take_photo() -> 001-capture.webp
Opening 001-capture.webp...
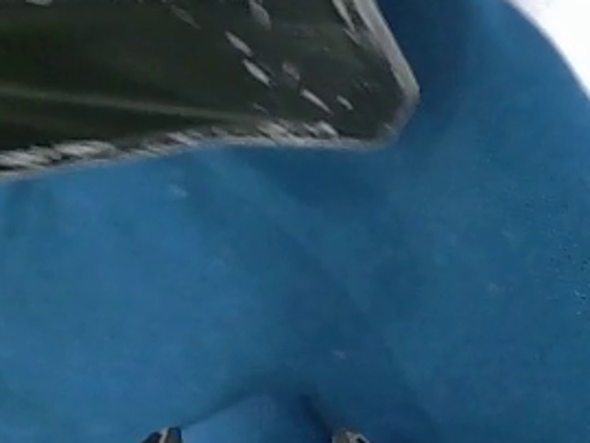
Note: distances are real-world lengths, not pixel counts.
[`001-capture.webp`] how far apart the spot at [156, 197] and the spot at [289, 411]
It comes to 5.4 centimeters.
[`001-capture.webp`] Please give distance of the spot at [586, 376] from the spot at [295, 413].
They're about 5.7 centimeters apart.
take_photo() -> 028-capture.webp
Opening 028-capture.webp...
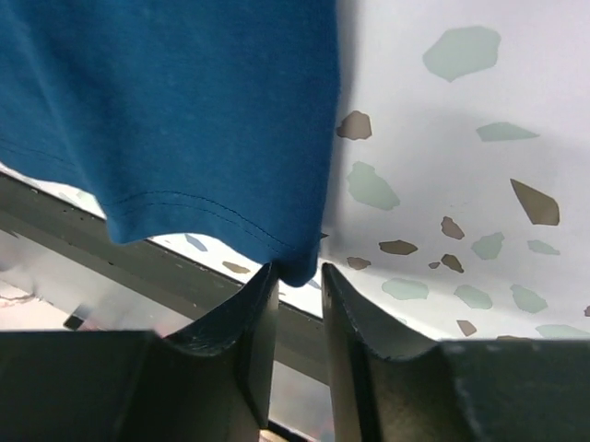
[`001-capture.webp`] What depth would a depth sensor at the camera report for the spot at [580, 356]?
Estimated at 14.3 centimeters.
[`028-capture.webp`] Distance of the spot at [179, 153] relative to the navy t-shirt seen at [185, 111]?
About 1.9 centimeters, straight-line.
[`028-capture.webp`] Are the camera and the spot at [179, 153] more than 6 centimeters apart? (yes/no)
Yes
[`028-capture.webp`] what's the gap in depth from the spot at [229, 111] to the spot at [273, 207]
2.2 centimeters.
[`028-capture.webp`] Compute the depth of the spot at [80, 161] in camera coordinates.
It's about 12.5 centimeters away.
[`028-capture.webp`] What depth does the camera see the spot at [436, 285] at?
I'd estimate 13.8 centimeters.
